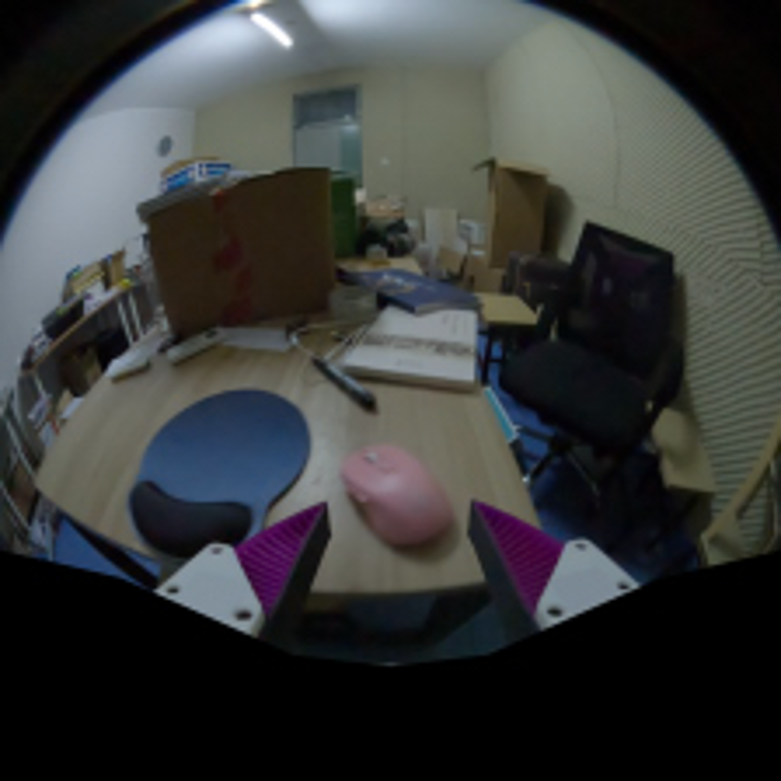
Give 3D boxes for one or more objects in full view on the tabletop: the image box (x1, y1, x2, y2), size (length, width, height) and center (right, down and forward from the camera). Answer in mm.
pink computer mouse: [342, 443, 453, 547], [97, 57, 37], [2, 86, 240] mm

